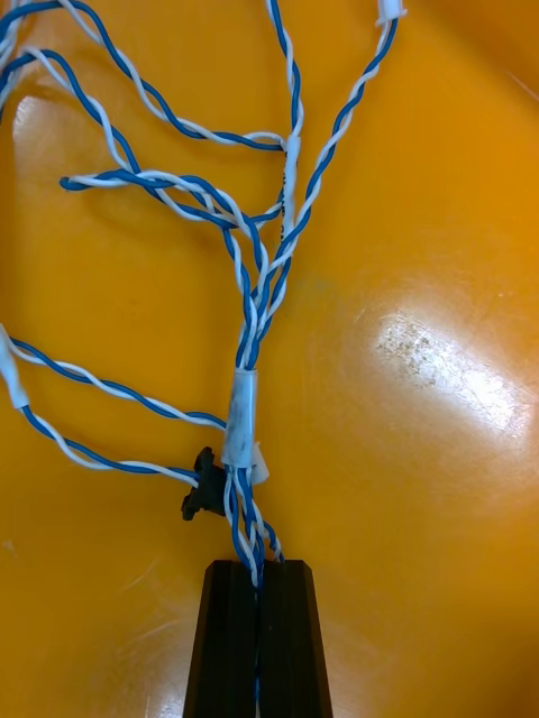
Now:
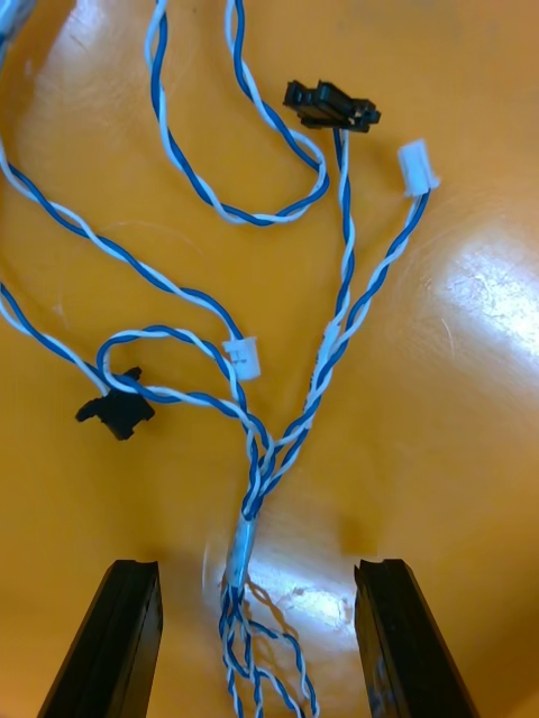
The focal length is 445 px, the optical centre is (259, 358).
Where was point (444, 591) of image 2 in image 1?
out of view
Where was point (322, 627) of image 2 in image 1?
out of view
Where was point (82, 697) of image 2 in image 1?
on the gripper
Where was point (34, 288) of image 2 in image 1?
out of view
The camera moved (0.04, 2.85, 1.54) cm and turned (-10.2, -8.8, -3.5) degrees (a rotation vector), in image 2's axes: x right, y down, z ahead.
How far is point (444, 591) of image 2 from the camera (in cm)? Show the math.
In image 1: out of view, so can't triangulate
Depth by eye ≈ 11.5 cm
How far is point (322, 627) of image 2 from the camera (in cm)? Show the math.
In image 1: out of view, so can't triangulate
Depth by eye ≈ 11.8 cm
